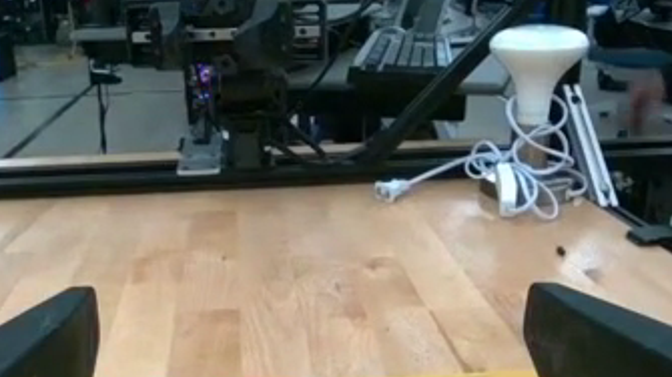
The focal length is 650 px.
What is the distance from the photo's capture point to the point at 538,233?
2.065ft

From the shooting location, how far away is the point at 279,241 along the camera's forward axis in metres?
0.608

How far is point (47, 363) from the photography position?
0.081 metres

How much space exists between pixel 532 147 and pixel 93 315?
25.85 inches

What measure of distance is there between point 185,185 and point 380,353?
38.4cm

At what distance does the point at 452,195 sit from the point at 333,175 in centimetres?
13.4

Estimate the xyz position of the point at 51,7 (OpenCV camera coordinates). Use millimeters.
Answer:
(-2485, -1587, 5397)

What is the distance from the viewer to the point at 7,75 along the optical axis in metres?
5.560

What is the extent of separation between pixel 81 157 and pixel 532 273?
58.7 centimetres

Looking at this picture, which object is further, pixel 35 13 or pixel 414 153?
pixel 35 13

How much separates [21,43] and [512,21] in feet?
18.619

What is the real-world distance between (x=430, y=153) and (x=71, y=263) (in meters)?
0.444

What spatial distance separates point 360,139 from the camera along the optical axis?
3.393 ft

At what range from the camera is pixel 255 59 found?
55.0 centimetres

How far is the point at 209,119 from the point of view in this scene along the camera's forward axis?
0.845m

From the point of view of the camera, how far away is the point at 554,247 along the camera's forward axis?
0.600 m

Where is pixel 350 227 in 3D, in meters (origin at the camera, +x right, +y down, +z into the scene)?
(0.011, 0.038, 0.642)

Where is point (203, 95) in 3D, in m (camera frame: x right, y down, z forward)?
(-0.159, -0.111, 0.763)

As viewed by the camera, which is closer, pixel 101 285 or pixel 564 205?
pixel 101 285

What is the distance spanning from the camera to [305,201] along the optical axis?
709 mm

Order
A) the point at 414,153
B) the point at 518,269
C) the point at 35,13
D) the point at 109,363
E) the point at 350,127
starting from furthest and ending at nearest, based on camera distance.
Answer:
the point at 35,13
the point at 350,127
the point at 414,153
the point at 518,269
the point at 109,363

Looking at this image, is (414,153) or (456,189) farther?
(414,153)

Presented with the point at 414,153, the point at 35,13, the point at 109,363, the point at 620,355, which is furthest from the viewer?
the point at 35,13
